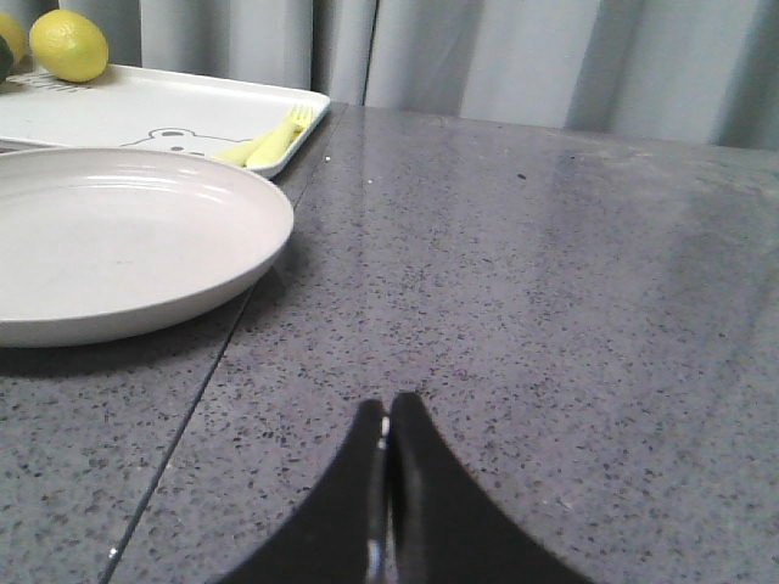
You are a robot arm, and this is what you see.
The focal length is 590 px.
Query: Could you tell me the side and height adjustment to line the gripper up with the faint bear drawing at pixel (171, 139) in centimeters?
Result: Roughly 17.3 centimeters to the left and 0.7 centimeters up.
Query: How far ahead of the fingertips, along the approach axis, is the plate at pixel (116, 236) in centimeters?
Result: Approx. 21.0 centimeters.
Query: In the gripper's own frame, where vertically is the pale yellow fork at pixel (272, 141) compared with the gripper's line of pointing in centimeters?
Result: 0.8 centimeters up in the wrist view.
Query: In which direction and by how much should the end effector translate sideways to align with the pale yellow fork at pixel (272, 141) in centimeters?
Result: 9.0 centimeters to the left to line up with the pale yellow fork at pixel (272, 141).
